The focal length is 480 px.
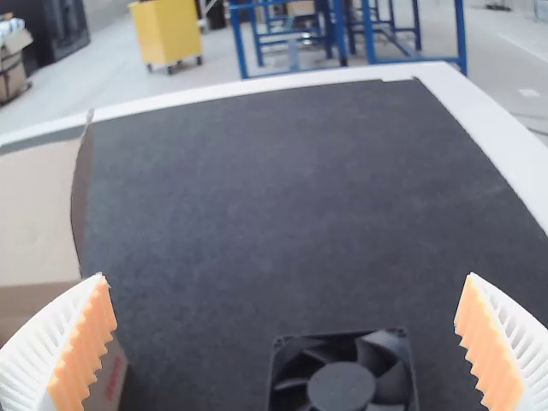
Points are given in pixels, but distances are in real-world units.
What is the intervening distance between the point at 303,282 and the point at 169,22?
15.751 ft

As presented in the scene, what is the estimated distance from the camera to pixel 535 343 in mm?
94

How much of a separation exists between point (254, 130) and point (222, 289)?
398 millimetres

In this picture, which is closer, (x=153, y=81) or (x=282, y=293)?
(x=282, y=293)

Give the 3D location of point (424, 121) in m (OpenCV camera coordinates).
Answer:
(0.228, -0.150, 0.708)

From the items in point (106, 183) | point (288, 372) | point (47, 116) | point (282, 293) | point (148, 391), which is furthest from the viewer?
point (47, 116)

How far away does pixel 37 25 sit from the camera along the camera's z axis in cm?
601.4

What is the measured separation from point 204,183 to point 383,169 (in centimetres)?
23.2

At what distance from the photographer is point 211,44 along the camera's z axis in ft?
19.11

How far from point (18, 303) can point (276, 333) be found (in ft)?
0.71

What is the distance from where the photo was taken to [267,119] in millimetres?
803

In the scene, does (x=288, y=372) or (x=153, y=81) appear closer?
(x=288, y=372)

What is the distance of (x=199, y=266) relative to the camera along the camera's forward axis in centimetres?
45.9

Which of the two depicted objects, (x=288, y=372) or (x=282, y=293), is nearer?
(x=288, y=372)

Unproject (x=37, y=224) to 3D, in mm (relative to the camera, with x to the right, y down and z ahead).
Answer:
(-193, 7, 329)

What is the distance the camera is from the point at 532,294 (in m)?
0.35

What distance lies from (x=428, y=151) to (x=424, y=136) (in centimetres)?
5.3

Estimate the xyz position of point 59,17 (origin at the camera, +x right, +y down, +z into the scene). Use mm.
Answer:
(-3650, -3278, 6292)

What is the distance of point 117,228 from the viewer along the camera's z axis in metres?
0.55

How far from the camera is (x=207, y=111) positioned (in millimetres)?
894

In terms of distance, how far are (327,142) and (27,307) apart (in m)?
0.48

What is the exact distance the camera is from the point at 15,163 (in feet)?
1.16

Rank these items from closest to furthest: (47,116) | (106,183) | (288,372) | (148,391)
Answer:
(288,372)
(148,391)
(106,183)
(47,116)
